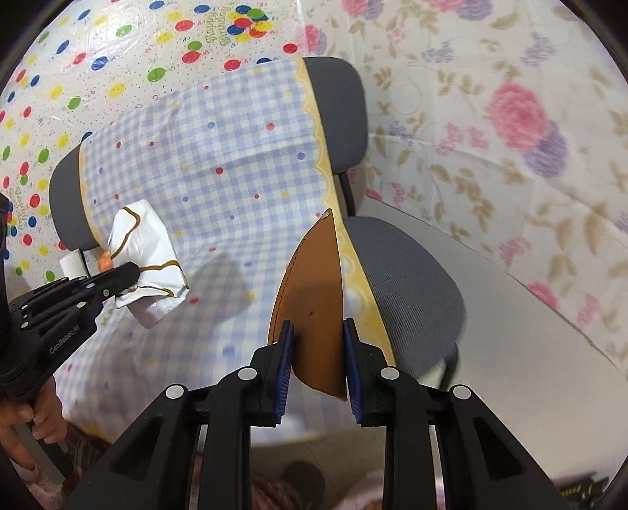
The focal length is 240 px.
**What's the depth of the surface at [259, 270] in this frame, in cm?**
It's roughly 36.0 centimeters from the lens.

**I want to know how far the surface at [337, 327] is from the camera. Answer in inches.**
About 4.4 inches from the camera.

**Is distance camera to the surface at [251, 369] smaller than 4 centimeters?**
no

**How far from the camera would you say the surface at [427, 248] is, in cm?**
Somewhere near 53.7 centimeters.

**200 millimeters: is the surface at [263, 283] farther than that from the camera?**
yes

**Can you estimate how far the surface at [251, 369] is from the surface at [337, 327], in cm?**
They're about 4.8 centimeters apart.

